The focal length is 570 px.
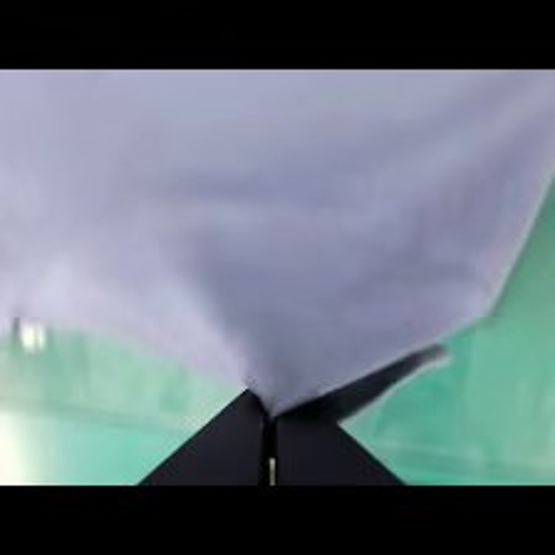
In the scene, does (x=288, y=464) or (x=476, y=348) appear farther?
(x=476, y=348)

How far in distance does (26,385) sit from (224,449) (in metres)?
0.32

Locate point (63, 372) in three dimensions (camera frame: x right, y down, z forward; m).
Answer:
(-0.120, 0.043, 0.382)

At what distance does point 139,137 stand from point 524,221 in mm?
189

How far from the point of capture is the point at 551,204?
250 mm

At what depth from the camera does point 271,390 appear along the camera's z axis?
158 mm

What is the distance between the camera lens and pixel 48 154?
1.029ft

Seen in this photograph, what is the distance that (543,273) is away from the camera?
0.26 metres

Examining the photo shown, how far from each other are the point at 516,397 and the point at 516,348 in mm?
29

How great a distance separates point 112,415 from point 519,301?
0.26 metres

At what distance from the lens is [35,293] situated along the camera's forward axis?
35.6cm

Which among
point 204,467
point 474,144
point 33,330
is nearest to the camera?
point 204,467

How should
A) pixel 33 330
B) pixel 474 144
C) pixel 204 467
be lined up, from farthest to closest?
pixel 33 330, pixel 474 144, pixel 204 467

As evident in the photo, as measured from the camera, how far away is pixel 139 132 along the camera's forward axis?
291mm

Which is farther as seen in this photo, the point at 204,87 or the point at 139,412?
the point at 139,412

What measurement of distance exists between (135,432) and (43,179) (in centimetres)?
17.4

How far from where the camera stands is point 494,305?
275mm

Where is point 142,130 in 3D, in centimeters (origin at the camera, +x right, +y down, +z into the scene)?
(-5.0, -9.1, 29.1)

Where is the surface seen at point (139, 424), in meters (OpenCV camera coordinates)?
(-0.068, 0.078, 0.381)

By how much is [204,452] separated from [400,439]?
9.19 inches

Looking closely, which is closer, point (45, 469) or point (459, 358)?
point (459, 358)

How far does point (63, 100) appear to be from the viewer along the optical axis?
29.7 cm

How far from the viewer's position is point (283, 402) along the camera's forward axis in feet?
0.49
